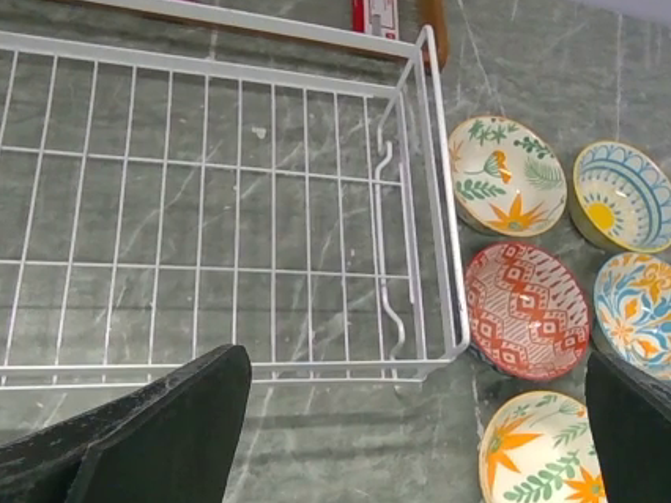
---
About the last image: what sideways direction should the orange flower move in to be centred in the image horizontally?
left
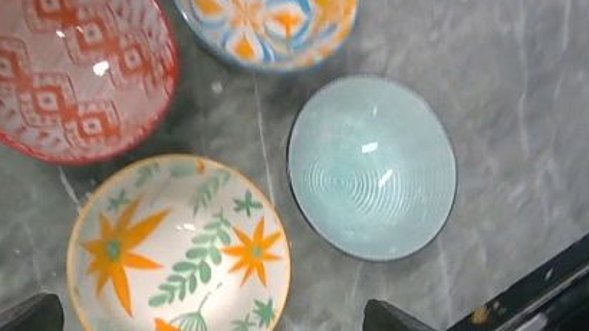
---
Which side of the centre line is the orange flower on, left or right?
left
